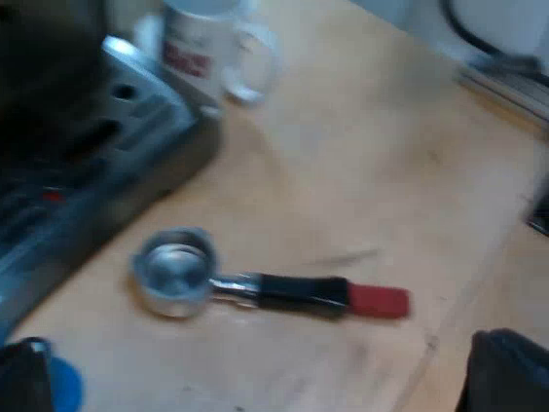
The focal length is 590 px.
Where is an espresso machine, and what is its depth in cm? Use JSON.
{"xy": [43, 195], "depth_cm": 41.2}
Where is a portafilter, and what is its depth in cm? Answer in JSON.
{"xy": [179, 275], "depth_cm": 43.8}
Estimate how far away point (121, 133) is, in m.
0.455
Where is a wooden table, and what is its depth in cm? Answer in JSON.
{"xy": [335, 175], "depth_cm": 54.0}
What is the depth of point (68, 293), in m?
0.434
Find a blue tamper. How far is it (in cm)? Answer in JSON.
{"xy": [65, 392], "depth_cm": 37.7}
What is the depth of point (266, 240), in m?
0.487
